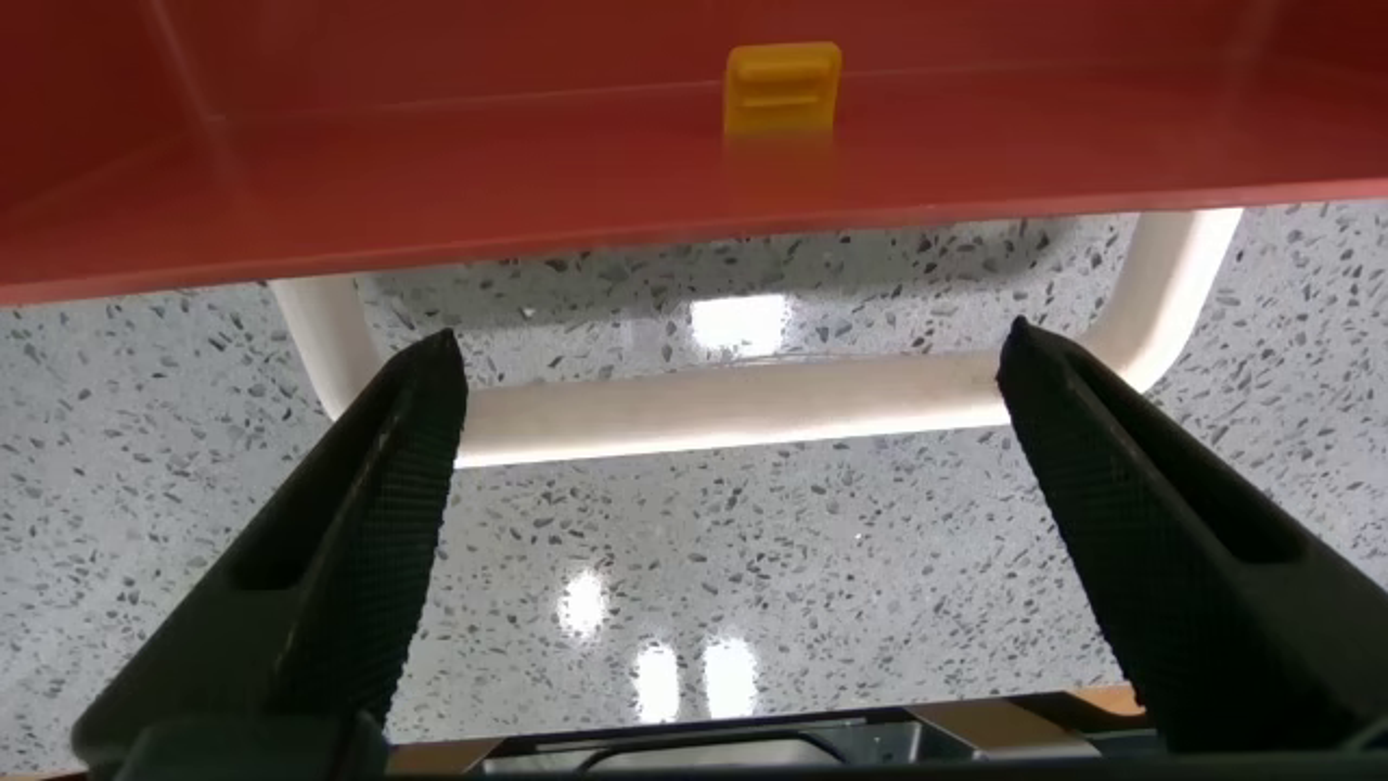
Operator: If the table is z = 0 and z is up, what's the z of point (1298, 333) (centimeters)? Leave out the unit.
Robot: 0.0
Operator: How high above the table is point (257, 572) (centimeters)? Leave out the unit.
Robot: 8.3
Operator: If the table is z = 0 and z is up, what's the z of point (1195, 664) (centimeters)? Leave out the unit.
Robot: 9.5
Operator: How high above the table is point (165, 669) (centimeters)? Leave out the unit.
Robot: 9.4
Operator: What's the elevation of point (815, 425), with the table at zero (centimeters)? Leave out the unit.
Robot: 3.0
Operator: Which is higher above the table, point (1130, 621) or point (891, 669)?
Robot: point (1130, 621)
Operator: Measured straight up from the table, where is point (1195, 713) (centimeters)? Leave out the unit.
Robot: 9.7
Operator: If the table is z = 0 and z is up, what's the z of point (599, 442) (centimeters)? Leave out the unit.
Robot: 2.8
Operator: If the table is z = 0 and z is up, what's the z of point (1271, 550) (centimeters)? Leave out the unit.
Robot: 8.9
